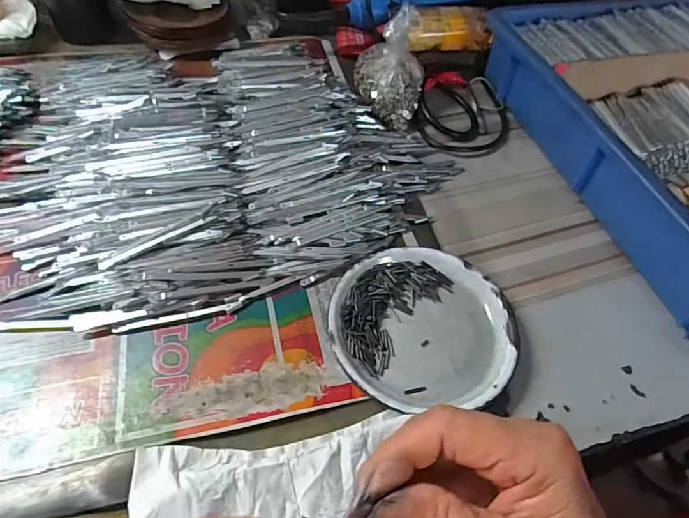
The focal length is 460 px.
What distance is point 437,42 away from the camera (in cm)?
51.7

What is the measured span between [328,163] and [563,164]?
240 millimetres

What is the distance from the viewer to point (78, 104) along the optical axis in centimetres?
44.2

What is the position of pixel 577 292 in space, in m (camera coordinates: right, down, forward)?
(0.191, 0.028, 0.381)

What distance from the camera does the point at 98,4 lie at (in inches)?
21.09

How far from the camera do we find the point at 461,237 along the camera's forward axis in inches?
16.26

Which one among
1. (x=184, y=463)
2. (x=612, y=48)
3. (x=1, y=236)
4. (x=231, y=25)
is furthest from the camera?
(x=231, y=25)

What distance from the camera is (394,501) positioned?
178 millimetres

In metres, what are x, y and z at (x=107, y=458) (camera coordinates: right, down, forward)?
(-0.142, 0.119, 0.278)

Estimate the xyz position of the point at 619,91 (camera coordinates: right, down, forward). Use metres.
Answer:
(0.297, -0.181, 0.500)

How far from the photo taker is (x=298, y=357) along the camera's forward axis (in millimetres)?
329

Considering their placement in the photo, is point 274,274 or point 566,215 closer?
point 274,274

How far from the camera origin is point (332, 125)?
41.9 centimetres

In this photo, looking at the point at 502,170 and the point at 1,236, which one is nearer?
the point at 1,236

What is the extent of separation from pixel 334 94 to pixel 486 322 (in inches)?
9.97

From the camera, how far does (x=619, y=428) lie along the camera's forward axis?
12.43 inches

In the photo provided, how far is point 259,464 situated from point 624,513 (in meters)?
0.87

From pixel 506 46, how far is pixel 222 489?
0.48 m

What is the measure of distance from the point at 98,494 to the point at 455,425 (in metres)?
0.21

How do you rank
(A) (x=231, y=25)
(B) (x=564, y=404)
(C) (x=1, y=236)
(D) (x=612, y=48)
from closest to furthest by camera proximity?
(B) (x=564, y=404) → (C) (x=1, y=236) → (D) (x=612, y=48) → (A) (x=231, y=25)

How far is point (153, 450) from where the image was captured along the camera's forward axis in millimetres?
281

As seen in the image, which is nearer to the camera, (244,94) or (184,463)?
(184,463)

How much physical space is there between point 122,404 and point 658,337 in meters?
0.39
